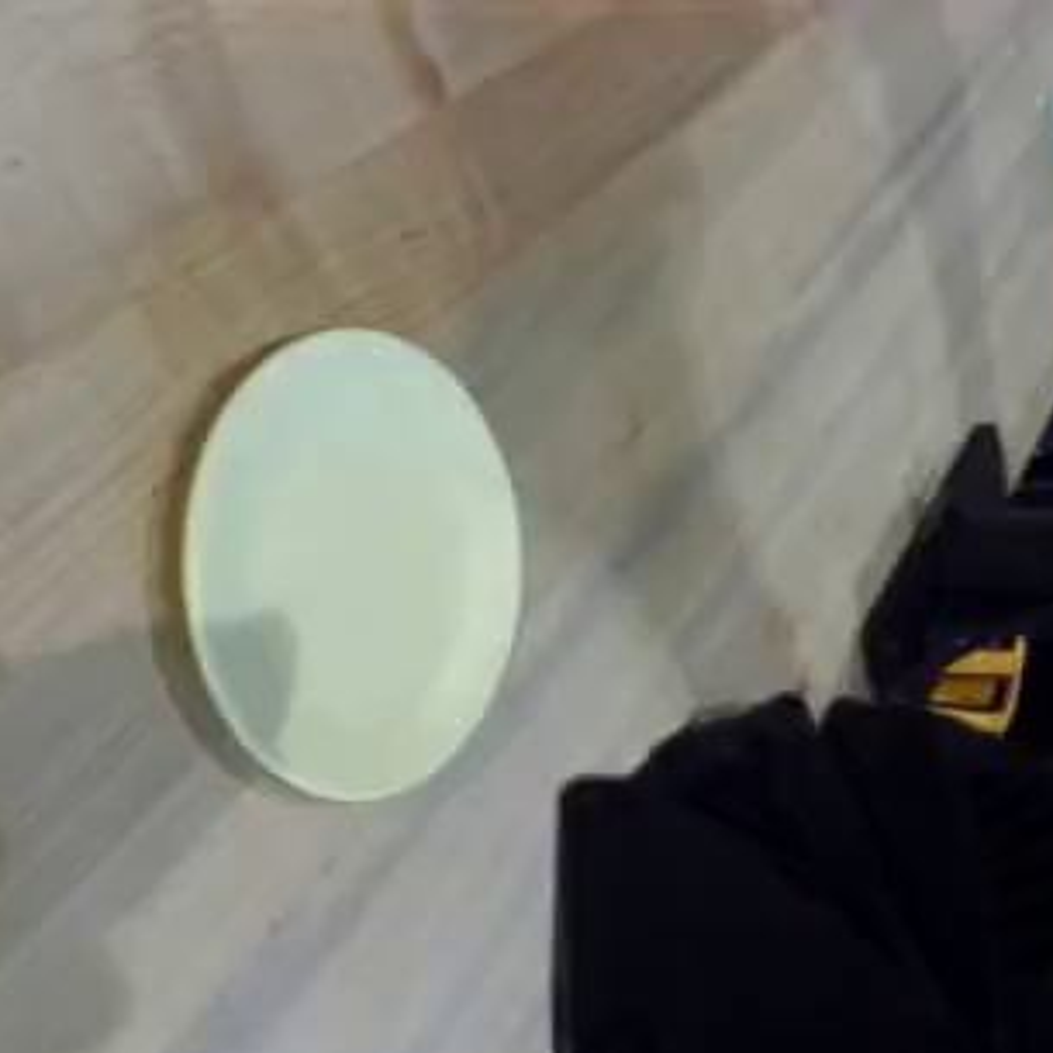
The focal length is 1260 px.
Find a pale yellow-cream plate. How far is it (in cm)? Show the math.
Pixel: (353, 564)
Edges: (350, 329), (350, 802)
Size in the image = 802 - 329 = 473 px
Actual size ≈ 11.5 cm
Distance = focal length · actual size / size in the image = 1260 · 11.5 / 473 = 30.6 cm
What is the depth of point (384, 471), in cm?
31.7
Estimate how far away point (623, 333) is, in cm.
40.9
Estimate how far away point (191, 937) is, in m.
0.28
